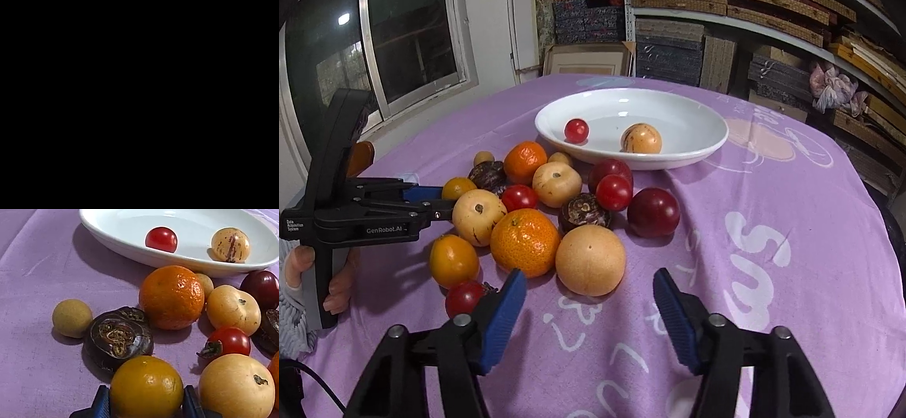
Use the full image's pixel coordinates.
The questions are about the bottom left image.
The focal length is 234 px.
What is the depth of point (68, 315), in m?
0.144
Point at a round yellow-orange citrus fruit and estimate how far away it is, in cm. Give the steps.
Location: (146, 391)
Edges: (109, 391), (183, 391)
Size in pixels = 183 − 109 = 74 px
Real size ≈ 3.6 cm
Depth = focal length × real size / size in pixels = 234 × 3.6 / 74 = 11.4 cm
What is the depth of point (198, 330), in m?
0.177
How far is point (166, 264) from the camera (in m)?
0.191
